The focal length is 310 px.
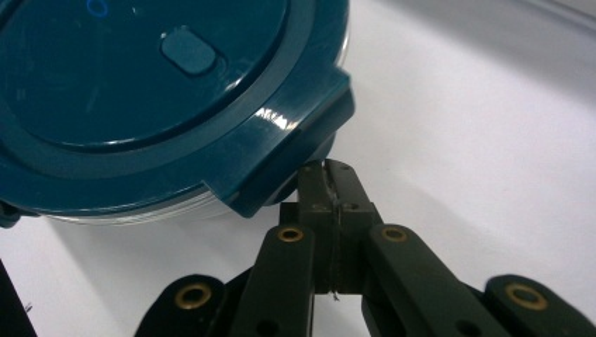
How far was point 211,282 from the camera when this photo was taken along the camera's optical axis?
59 millimetres

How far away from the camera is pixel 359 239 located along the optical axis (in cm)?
7.9

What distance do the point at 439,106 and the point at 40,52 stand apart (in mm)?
173

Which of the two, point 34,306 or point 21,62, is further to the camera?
point 34,306

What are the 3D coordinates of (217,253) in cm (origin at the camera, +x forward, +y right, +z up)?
(14.4, -3.8, -4.0)

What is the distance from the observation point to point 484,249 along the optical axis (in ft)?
0.428

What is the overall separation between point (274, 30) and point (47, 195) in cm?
8.5

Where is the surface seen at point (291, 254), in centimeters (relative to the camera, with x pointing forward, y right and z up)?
(6.6, -0.1, -1.8)

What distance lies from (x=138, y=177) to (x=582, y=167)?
0.599ft

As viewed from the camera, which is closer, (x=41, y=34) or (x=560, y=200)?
(x=41, y=34)

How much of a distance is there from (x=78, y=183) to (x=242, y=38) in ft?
0.217

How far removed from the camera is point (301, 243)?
0.069m

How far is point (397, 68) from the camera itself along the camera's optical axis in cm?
17.1

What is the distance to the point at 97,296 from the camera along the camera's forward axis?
14.2 cm

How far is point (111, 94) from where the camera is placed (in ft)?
0.316

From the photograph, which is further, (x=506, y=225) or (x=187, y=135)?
(x=506, y=225)

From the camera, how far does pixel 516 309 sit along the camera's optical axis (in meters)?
0.052
